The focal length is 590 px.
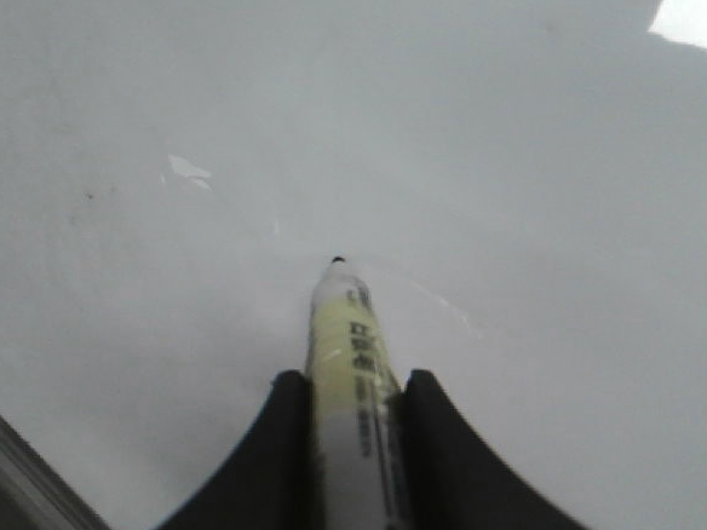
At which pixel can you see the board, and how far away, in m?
[510, 162], 0.164 m

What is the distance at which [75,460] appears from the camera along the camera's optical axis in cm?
21.6

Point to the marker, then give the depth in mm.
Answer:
(349, 379), 102 mm

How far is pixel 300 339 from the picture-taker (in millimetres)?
187

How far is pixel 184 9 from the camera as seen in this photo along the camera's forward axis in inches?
8.14

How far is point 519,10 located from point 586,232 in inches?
2.55

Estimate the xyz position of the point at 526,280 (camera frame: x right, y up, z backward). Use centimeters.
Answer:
(4.7, -0.4, -16.2)

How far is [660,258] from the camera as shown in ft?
0.492

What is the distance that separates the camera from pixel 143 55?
213 millimetres

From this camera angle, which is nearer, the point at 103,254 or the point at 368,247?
the point at 368,247

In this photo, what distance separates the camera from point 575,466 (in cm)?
15.6

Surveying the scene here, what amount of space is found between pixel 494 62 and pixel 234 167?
0.291 ft

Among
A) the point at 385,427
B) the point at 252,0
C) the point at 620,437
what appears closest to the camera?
the point at 385,427

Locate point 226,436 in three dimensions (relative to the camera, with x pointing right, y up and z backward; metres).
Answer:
(-0.041, -0.056, -0.195)

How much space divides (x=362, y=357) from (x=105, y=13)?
0.594 feet

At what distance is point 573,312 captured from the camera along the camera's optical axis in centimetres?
15.7

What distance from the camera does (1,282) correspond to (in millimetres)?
232

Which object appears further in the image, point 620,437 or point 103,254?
point 103,254

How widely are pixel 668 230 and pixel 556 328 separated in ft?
0.121
